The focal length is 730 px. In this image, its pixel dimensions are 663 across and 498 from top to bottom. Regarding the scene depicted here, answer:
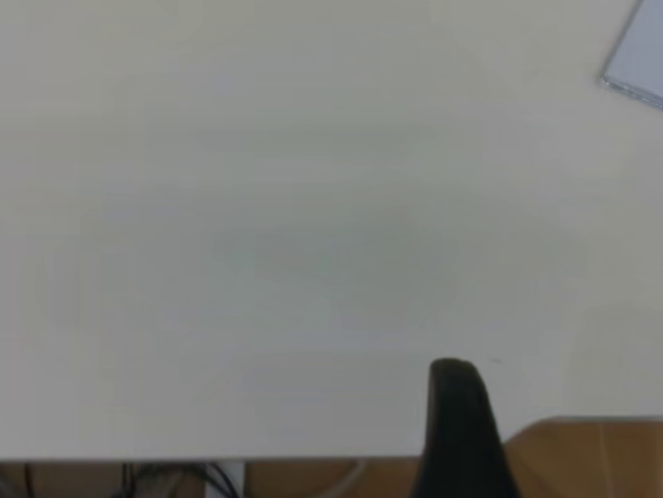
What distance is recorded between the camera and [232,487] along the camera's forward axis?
1.25 m

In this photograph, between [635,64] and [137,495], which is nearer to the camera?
[635,64]

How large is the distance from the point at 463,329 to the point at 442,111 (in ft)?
0.57

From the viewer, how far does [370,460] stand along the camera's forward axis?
1.472 ft

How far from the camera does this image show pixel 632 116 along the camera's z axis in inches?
21.49

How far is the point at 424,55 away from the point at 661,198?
0.673ft

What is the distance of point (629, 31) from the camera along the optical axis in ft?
1.89

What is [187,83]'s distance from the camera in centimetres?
56.3

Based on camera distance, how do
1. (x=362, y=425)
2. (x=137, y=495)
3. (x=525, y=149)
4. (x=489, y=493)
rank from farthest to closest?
(x=137, y=495) → (x=525, y=149) → (x=362, y=425) → (x=489, y=493)

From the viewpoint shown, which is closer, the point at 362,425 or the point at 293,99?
the point at 362,425

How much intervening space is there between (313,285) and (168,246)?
0.10 m

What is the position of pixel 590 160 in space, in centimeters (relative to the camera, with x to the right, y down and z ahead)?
(18.9, -6.5, 53.1)

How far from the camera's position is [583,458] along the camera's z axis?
123.6 centimetres

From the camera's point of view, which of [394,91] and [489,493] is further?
[394,91]

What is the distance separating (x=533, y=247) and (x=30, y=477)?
1097 millimetres

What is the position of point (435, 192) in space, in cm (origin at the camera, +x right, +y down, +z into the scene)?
(7.4, -4.1, 52.3)

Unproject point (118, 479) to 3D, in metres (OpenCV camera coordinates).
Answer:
(-0.368, 0.399, 1.279)

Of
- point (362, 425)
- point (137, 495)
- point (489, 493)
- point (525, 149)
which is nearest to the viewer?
point (489, 493)

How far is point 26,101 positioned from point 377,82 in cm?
26.6

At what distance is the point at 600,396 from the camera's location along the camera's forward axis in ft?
1.51

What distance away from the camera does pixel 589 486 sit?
3.997 ft

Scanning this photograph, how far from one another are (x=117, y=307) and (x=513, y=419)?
0.872ft

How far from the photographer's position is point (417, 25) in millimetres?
584
